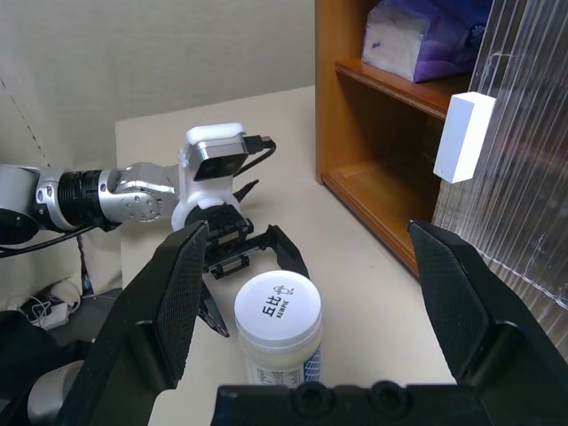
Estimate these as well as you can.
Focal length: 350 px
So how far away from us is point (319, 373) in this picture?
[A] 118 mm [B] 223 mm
[B]
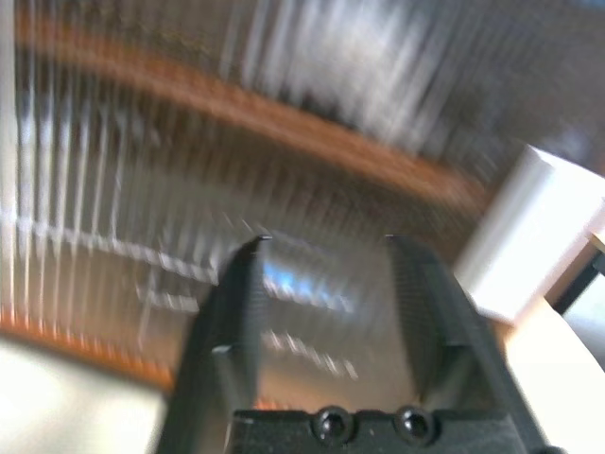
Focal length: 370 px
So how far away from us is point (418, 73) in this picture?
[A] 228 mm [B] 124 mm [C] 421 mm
[B]
